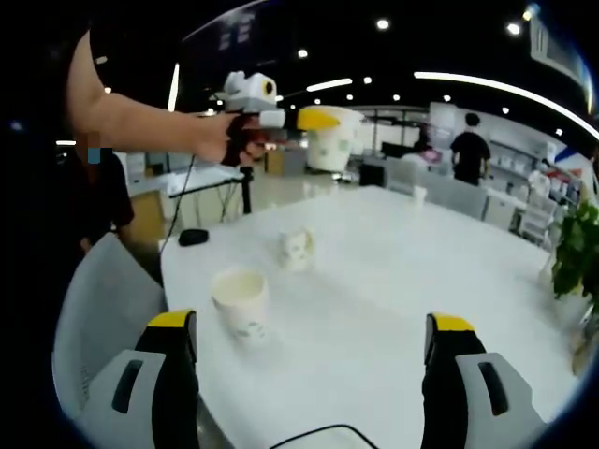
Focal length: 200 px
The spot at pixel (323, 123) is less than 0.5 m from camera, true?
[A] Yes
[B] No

[A] Yes

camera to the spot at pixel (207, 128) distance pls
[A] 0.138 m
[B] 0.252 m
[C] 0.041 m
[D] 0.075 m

[B] 0.252 m

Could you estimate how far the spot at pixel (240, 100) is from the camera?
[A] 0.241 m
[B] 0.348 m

[A] 0.241 m

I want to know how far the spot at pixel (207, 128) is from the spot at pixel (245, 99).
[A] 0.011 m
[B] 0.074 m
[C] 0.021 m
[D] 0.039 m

[B] 0.074 m

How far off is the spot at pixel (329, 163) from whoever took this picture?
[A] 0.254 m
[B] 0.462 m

[A] 0.254 m

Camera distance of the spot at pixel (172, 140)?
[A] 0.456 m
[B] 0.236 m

[B] 0.236 m

